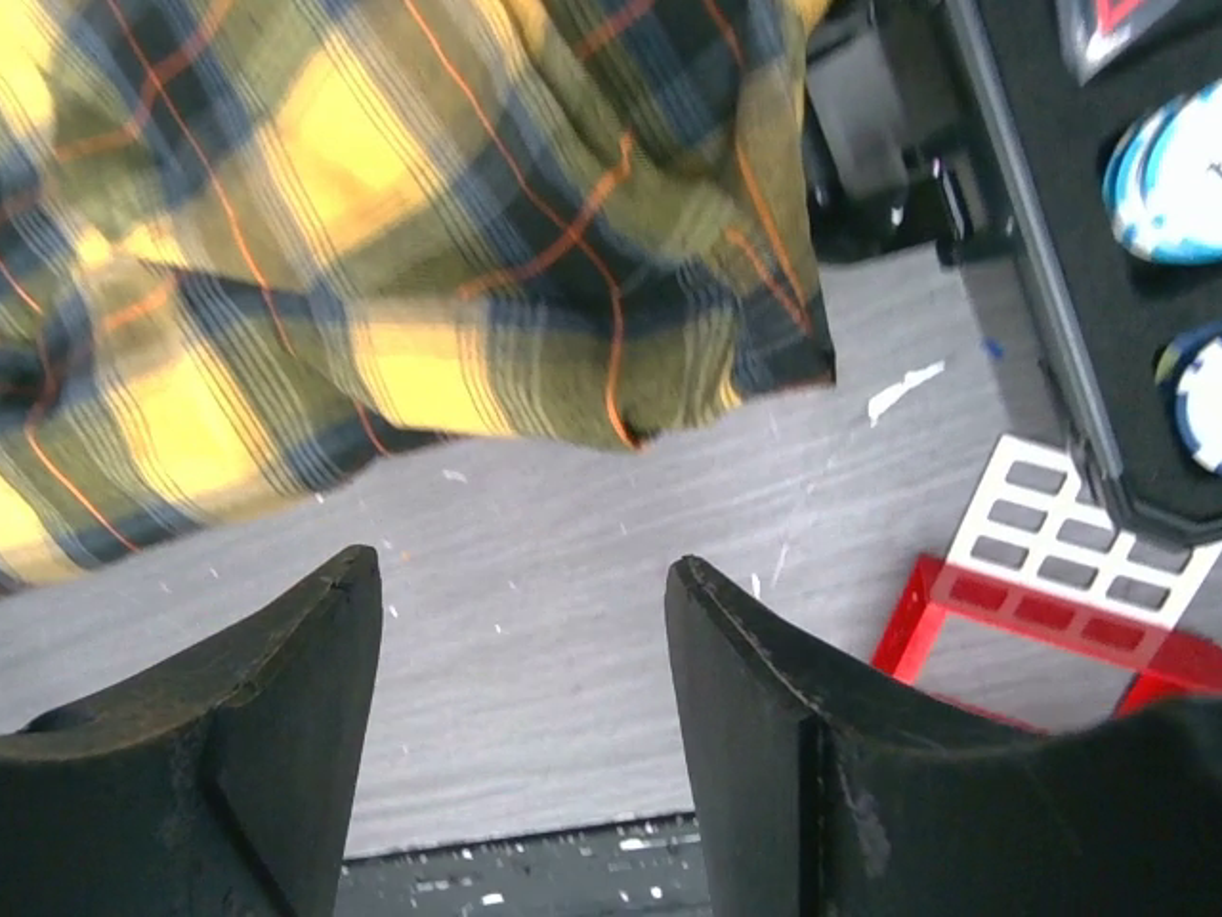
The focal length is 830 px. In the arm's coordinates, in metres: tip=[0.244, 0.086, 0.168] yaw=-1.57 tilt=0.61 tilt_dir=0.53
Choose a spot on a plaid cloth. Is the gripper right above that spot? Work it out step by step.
Plaid cloth: pixel (186, 249)
Going straight down, the gripper lands at: (634, 425)
Error right in the image ~ -0.176 m
Error up in the image ~ 0.039 m
Image right, in the arm's axes = (cos(yaw), sin(yaw)) = (cos(-1.57), sin(-1.57)) = (0.001, -1.000)
Image up, in the arm's axes = (-sin(yaw), cos(yaw)) = (1.000, 0.001)
Move = error right * image right + error up * image up = -0.176 * (0.001, -1.000) + 0.039 * (1.000, 0.001) = (0.039, 0.176) m
New position = tip + move = (0.244, 0.086) + (0.039, 0.176) = (0.283, 0.262) m
Distance to move = sqrt(0.039**2 + 0.176**2) = 0.180 m
Lined up (within 0.02 m)? 0.180 >= 0.02, so no
